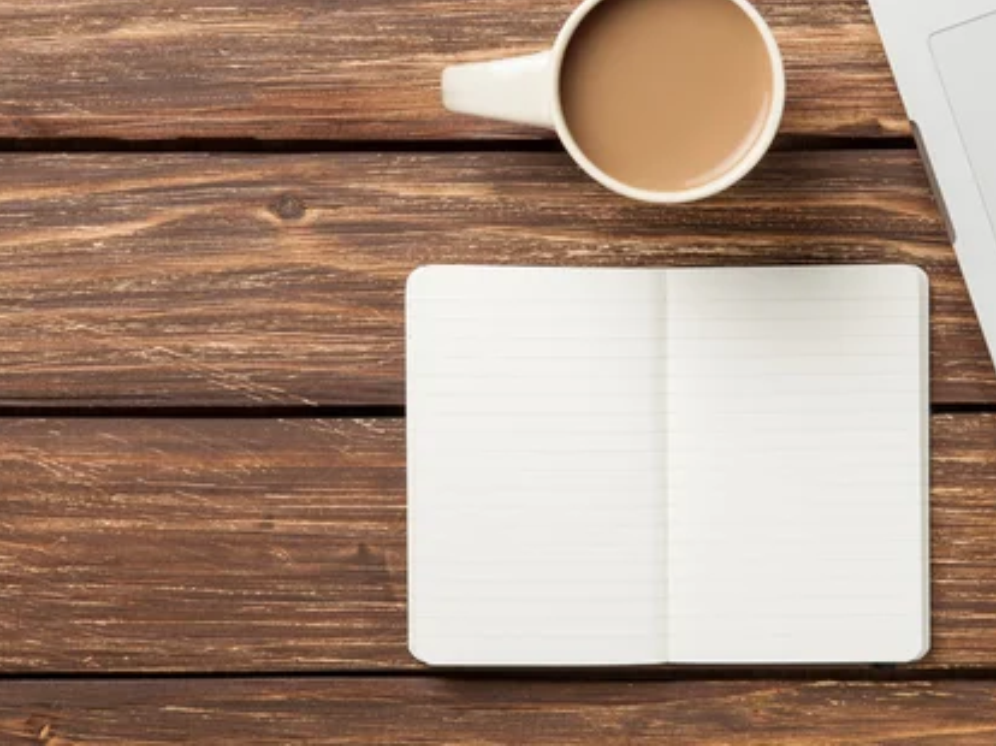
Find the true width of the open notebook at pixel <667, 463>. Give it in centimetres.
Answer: approx. 19.3 cm
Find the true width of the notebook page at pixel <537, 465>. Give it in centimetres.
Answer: approx. 9.7 cm
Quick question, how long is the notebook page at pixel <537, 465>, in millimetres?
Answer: approx. 148 mm
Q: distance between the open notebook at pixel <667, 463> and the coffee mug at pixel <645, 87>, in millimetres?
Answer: approx. 146 mm
